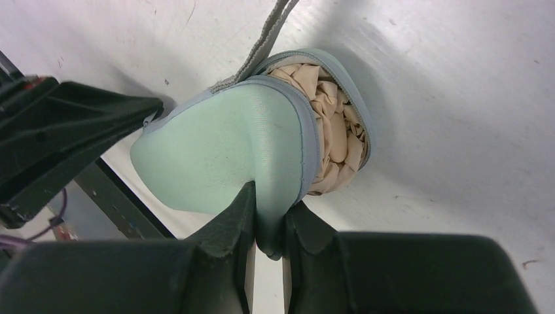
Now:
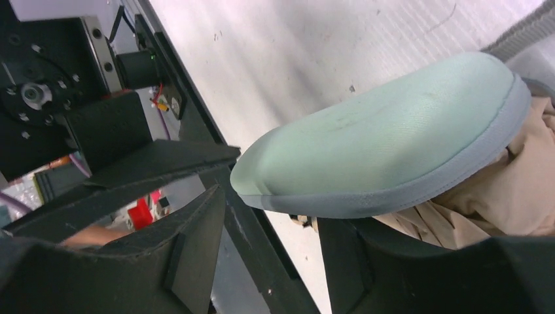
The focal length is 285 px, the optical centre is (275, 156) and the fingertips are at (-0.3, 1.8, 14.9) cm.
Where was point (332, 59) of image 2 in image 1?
[145, 58]
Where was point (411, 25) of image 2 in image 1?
[178, 18]
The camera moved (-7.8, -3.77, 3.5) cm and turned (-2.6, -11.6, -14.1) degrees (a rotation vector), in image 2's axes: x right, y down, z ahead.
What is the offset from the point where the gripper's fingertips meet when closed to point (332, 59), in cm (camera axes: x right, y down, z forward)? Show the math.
Match in image 1: (145, 58)
Lens distortion: small
Corrected for the turn = (145, 58) rotated by (2.6, 11.6, 14.1) degrees = (235, 29)
Disparity in x = 235 - 332 = -97 px
Pixels from centre = 235 - 275 = -40 px
Depth = (focal length * move right - pixels from centre * move ahead) / disparity = (285 * (-7.8) - (-40) * 3.5) / (-97) = (-2223 - (-140)) / (-97) = -2083 / (-97) = 21.5 cm
Right of the camera = (x - centre x) * depth / focal length = (332 - 275) * 21.5 / 285 = 4.3 cm
Down from the camera = (y - centre y) * depth / focal length = (59 - 156) * 21.5 / 285 = -7.3 cm
Offset = (right, down, depth) - fingertips = (4.3, -7.3, 21.5) - (-0.3, 1.8, 14.9) = (4.6, -9.1, 6.6) cm
Between the fingers? no
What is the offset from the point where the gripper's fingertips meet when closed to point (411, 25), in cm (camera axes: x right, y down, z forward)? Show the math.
Match in image 1: (178, 18)
Lens distortion: small
Corrected for the turn = (178, 18) rotated by (2.6, 11.6, 14.1) degrees = (274, -6)
Disparity in x = 274 - 411 = -137 px
Pixels from centre = 274 - 275 = -1 px
Depth = (focal length * move right - pixels from centre * move ahead) / disparity = (285 * (-7.8) - (-1) * 3.5) / (-137) = (-2223 - (-3.5)) / (-137) = -2219.5 / (-137) = 16.2 cm
Right of the camera ≈ 7.9 cm
Down from the camera ≈ -7.5 cm
Offset = (right, down, depth) - fingertips = (7.9, -7.5, 16.2) - (-0.3, 1.8, 14.9) = (8.2, -9.3, 1.3) cm
Between the fingers? no
